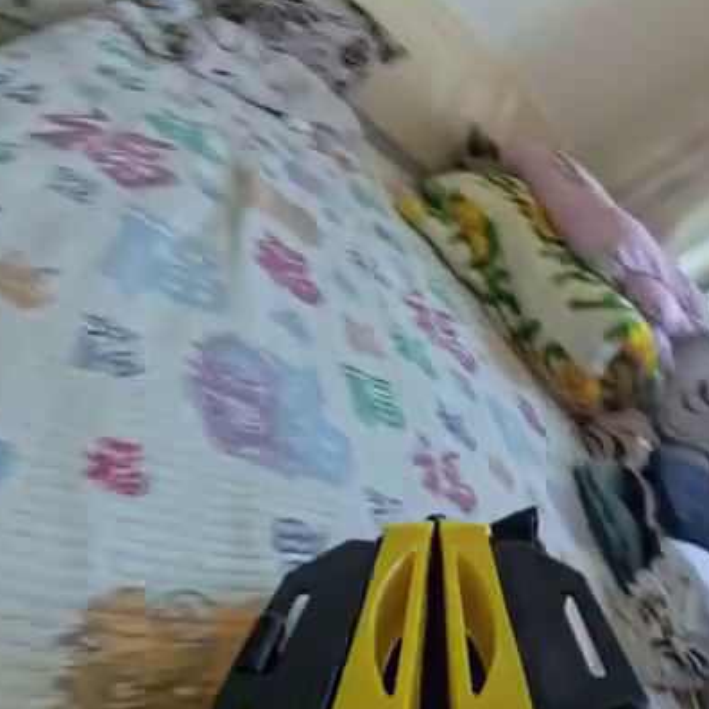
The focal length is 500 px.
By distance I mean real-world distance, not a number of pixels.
<question>Next, the distance between the spot at pixel column 457, row 475 and the spot at pixel column 301, row 162. No need to be exact.</question>
<answer>88 centimeters</answer>
<question>Please tell me the depth of the spot at pixel column 457, row 475 as seen from the camera. No need to be exact.</question>
<answer>69 centimeters</answer>
<question>Which is further into the scene, the spot at pixel column 283, row 375 or the spot at pixel column 301, row 162?</question>
<answer>the spot at pixel column 301, row 162</answer>
<question>Is it the case that the spot at pixel column 260, row 323 lies farther from the camera than the spot at pixel column 570, row 271? (Y/N)</question>
<answer>N</answer>
